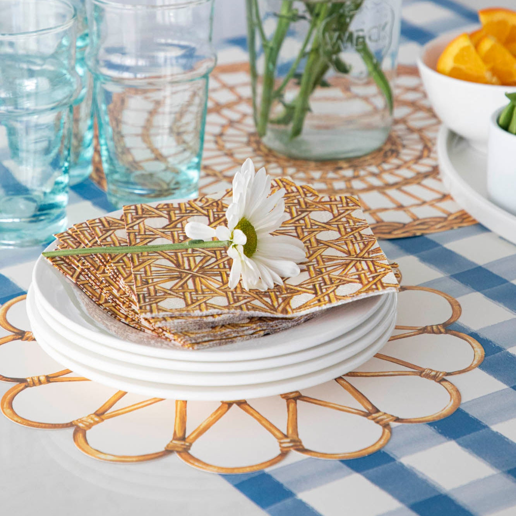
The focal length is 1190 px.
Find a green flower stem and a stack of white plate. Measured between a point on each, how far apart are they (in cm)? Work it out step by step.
Green flower stem: at (136, 249), depth: about 56.7 cm
Stack of white plate: at (207, 366), depth: about 51.9 cm
Gap in the image plane: about 6.3 cm
Depth gap = 56.7 - 51.9 = 4.8 cm
Straight-line distance = sqrt(gap in the image plane^2 + depth gap^2) = sqrt(6.3^2 + 4.8^2) = 7.9 cm
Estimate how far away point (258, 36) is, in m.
0.788
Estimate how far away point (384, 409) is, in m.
0.552
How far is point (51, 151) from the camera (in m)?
0.682
